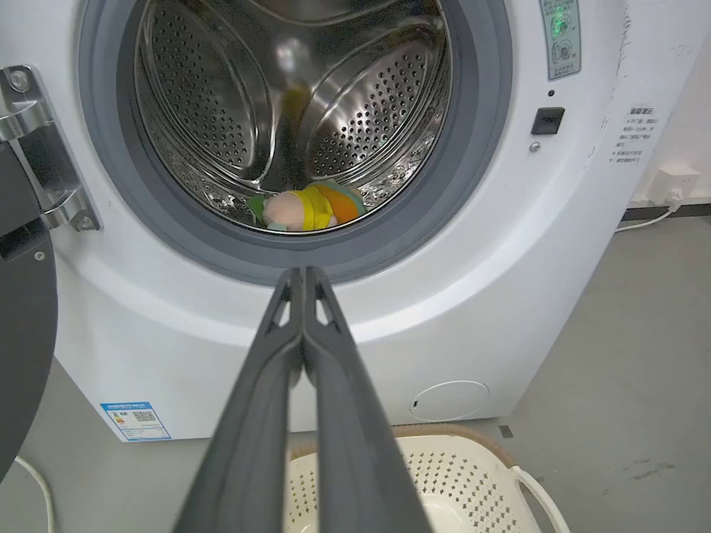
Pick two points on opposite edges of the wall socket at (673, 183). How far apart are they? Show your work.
Real size ≈ 10.9 cm
Edge pixels: (663, 204), (682, 166)
Size in the image = √((682 - 663)² + (204 - 166)²) = 42 px
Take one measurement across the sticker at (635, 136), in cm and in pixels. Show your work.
Real size ≈ 4.7 cm
Edge pixels: (625, 163), (647, 105)
Size in the image = √((647 - 625)² + (163 - 105)²) = 62 px
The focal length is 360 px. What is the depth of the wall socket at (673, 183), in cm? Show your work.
Distance = focal length · real size / size in the image = 360 · 10.9 / 42 = 93.4 cm
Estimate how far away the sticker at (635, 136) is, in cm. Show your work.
Distance = focal length · real size / size in the image = 360 · 4.7 / 62 = 27.3 cm
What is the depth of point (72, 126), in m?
0.288
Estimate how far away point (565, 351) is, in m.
0.679
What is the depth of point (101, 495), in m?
0.527
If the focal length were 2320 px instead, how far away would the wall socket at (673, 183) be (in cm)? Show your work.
Distance = focal length · real size / size in the image = 2320 · 10.9 / 42 = 602.1 cm
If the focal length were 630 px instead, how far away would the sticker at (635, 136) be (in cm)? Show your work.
Distance = focal length · real size / size in the image = 630 · 4.7 / 62 = 47.8 cm
